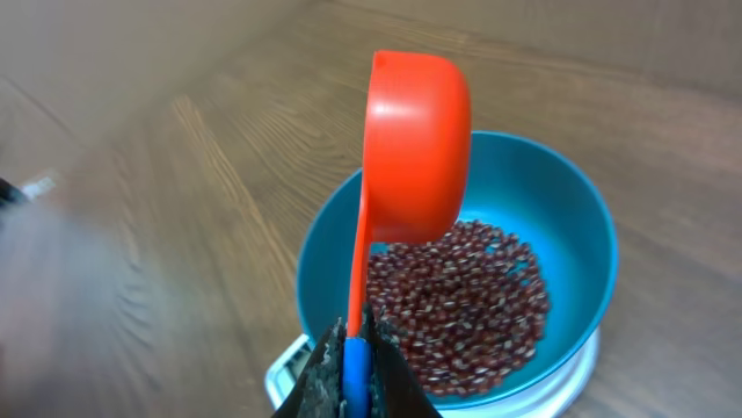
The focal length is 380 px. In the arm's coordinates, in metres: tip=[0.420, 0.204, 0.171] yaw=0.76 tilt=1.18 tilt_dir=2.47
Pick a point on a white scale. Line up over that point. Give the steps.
White scale: pixel (547, 398)
Going straight down, the gripper lands at: (367, 345)
Gap right in the image ≈ 0.052 m
Gap up in the image ≈ 0.021 m (measured in the arm's xy plane; from this camera angle, the point appears below the landing spot)
Image right, in the arm's axes = (cos(yaw), sin(yaw)) = (cos(0.76), sin(0.76)) = (0.725, 0.689)
Image up, in the arm's axes = (-sin(yaw), cos(yaw)) = (-0.689, 0.725)
Move = gap right · image right + gap up · image up = 0.052 · (0.725, 0.689) + 0.021 · (-0.689, 0.725) = (0.023, 0.051) m
Goal = tip + move = (0.420, 0.204) + (0.023, 0.051) = (0.443, 0.255) m
Distance to move = √(0.023² + 0.051²) = 0.056 m
Lined up before the move (within 0.02 m)? 0.056 ≥ 0.02, so no
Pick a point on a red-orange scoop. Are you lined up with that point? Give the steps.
Red-orange scoop: pixel (419, 108)
Going straight down, the gripper lands at: (367, 345)
Gap right in the image ≈ 0.026 m
Gap up in the image ≈ 0.049 m
Image right, in the arm's axes = (cos(yaw), sin(yaw)) = (cos(0.76), sin(0.76)) = (0.725, 0.689)
Image up, in the arm's axes = (-sin(yaw), cos(yaw)) = (-0.689, 0.725)
Move = gap right · image right + gap up · image up = 0.026 · (0.725, 0.689) + 0.049 · (-0.689, 0.725) = (-0.015, 0.053) m
Goal = tip + move = (0.420, 0.204) + (-0.015, 0.053) = (0.405, 0.257) m
Distance to move = √((-0.015)² + 0.053²) = 0.055 m
Lined up (within 0.02 m)? 0.055 ≥ 0.02, so no
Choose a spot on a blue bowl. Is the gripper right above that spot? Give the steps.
Blue bowl: pixel (531, 195)
Going straight down, the gripper lands at: (367, 345)
Gap right in the image ≈ 0.072 m
Gap up in the image ≈ 0.127 m
Image right, in the arm's axes = (cos(yaw), sin(yaw)) = (cos(0.76), sin(0.76)) = (0.725, 0.689)
Image up, in the arm's axes = (-sin(yaw), cos(yaw)) = (-0.689, 0.725)
Move = gap right · image right + gap up · image up = 0.072 · (0.725, 0.689) + 0.127 · (-0.689, 0.725) = (-0.035, 0.142) m
Goal = tip + move = (0.420, 0.204) + (-0.035, 0.142) = (0.385, 0.346) m
Distance to move = √((-0.035)² + 0.142²) = 0.146 m
Lined up (within 0.02 m)? 0.146 ≥ 0.02, so no
